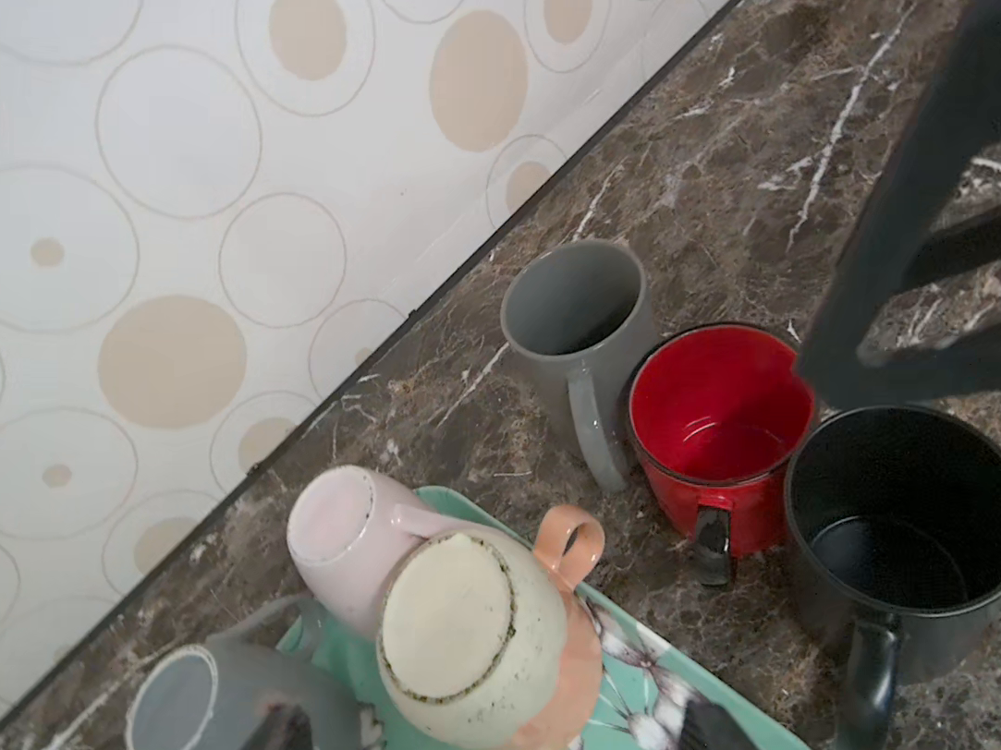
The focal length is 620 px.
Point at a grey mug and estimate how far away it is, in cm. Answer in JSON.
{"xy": [580, 324], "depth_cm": 38.2}
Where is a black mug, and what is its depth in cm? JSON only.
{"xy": [907, 493], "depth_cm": 28.9}
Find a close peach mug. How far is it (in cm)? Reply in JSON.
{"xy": [488, 651], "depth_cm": 25.5}
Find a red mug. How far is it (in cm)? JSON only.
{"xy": [722, 409], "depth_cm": 36.4}
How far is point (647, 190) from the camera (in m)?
0.527
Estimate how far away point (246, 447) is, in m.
0.544
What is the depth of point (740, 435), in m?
0.365
